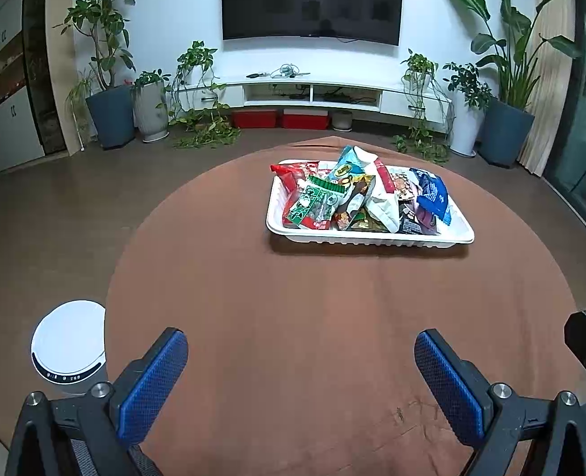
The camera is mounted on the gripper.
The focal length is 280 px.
the white tray @ (x=368, y=236) z-depth - 30.5cm
distance camera to the surface at (x=392, y=417) - 17.0cm
depth of the round brown table @ (x=310, y=324) - 24.0cm
the surface at (x=165, y=181) range from camera - 150.2cm
the surface at (x=357, y=227) z-depth - 33.3cm
camera range to the surface at (x=421, y=151) - 176.2cm
depth order the surface at (x=404, y=454) vs the surface at (x=122, y=107) - farther - the surface at (x=122, y=107)
the surface at (x=385, y=80) distance to camera - 184.1cm
